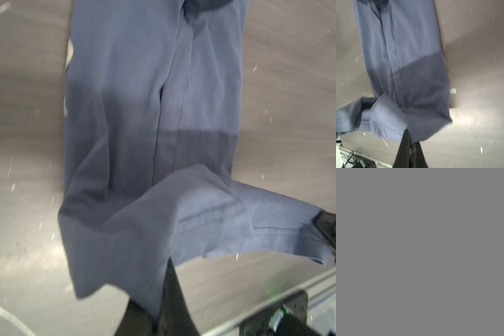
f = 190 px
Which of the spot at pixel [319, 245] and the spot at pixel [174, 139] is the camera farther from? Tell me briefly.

the spot at pixel [174, 139]

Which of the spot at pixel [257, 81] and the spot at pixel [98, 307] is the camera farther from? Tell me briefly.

the spot at pixel [257, 81]

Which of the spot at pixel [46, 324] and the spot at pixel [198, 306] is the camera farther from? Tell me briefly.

the spot at pixel [198, 306]

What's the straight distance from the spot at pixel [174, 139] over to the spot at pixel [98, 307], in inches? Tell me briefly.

Close to 8.2 inches.

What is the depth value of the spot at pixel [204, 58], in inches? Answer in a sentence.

That's 10.2 inches.

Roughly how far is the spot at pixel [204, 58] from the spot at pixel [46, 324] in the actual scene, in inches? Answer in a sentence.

It comes to 13.7 inches.

